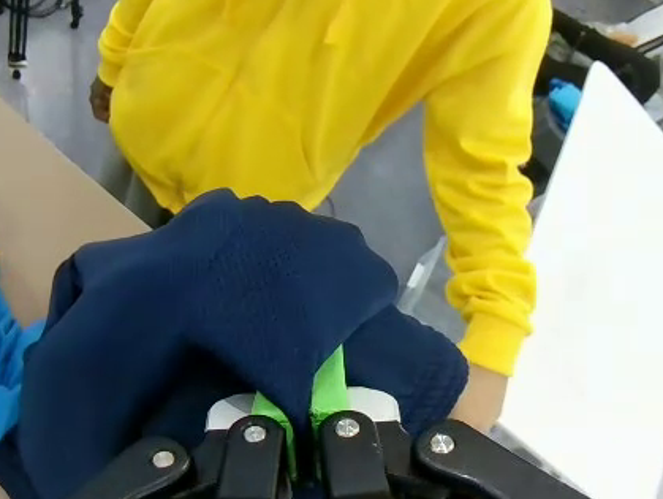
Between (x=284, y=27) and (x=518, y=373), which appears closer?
(x=284, y=27)

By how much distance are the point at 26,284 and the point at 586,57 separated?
288.5 centimetres

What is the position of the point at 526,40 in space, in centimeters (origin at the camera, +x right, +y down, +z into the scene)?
(20.4, -21.6, 55.1)

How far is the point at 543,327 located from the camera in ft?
3.47

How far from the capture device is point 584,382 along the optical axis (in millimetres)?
1059

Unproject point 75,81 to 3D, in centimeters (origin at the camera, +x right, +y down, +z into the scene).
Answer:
(-85.3, -54.7, 172.9)

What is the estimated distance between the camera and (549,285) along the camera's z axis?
1105 mm

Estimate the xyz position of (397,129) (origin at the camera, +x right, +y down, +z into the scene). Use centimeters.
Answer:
(27.2, -49.0, 231.1)

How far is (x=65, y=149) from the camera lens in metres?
1.64

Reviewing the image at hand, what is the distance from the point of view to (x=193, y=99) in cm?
71.6

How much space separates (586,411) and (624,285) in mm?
350

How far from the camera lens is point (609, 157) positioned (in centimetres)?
138.0

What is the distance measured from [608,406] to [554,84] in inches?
56.81

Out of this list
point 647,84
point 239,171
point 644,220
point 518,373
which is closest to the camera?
point 239,171

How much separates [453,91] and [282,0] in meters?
0.21

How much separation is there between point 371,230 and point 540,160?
29.20 inches

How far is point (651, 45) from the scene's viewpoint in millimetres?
2723

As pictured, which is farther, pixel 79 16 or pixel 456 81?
pixel 79 16

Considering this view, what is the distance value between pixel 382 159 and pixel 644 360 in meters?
1.31

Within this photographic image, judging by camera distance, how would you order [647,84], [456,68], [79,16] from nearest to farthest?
[456,68], [79,16], [647,84]

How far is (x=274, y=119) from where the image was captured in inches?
26.98

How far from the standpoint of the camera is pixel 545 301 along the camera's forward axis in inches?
42.63

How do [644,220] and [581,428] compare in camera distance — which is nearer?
[581,428]
